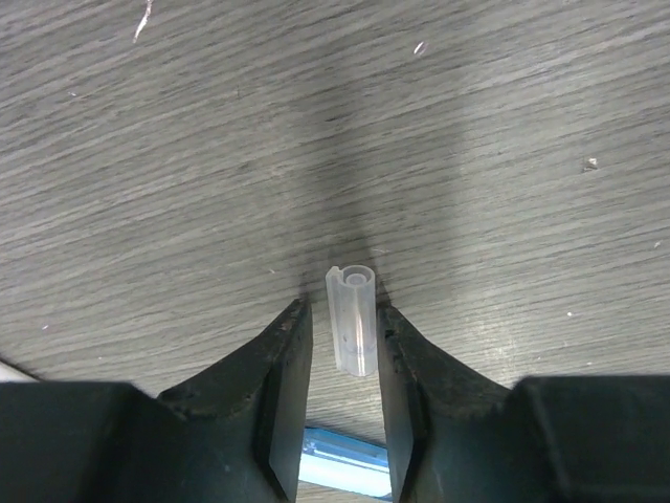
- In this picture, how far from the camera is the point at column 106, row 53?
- 10.8 cm
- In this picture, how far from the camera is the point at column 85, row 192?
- 13.2 cm
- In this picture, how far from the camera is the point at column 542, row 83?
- 10.1 cm
